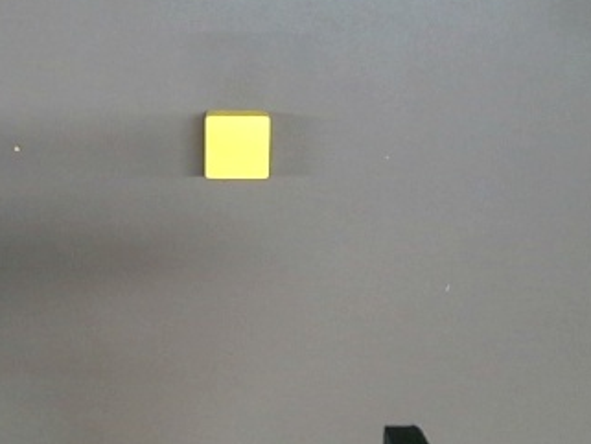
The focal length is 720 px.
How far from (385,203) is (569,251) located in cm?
16.5

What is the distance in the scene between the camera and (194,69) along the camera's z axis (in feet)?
1.871

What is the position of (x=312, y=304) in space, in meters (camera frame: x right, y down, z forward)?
(0.013, 0.072, 0.633)

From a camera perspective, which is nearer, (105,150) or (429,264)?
(105,150)

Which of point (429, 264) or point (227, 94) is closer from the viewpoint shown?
point (227, 94)

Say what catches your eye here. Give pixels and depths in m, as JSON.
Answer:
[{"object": "yellow block", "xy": [238, 144], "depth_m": 0.545}]

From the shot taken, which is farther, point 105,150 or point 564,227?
point 564,227

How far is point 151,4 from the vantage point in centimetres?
55.4

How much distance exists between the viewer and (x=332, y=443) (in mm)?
670

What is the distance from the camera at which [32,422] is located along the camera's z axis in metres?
0.641

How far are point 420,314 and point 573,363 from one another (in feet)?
0.481

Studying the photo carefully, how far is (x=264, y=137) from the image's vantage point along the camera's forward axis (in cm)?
54.5

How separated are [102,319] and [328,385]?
21.1cm

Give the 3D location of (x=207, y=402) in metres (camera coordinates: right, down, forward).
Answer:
(-0.081, 0.163, 0.649)

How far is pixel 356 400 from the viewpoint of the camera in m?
0.660

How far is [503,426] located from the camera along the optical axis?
67.9cm

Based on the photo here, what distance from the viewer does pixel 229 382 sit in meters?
0.646

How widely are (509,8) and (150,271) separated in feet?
1.204
